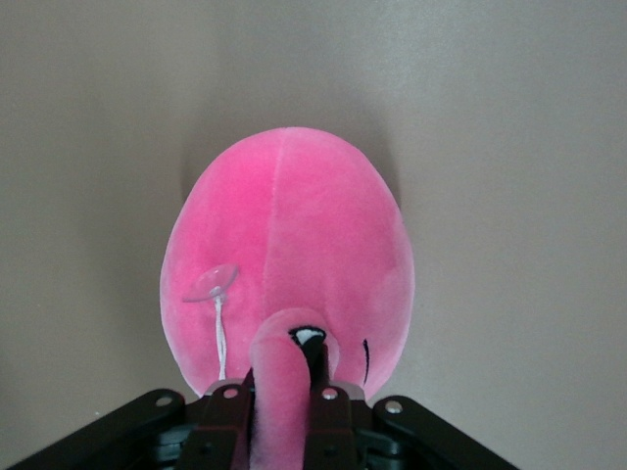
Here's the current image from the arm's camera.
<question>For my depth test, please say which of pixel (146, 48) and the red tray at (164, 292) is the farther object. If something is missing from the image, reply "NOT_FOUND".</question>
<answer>NOT_FOUND</answer>
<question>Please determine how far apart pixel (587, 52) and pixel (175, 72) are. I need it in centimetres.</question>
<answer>~25.4 centimeters</answer>
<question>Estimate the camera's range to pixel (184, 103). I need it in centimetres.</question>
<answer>~25.9 centimeters</answer>
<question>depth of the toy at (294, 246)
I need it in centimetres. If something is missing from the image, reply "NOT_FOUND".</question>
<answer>~16.1 centimeters</answer>
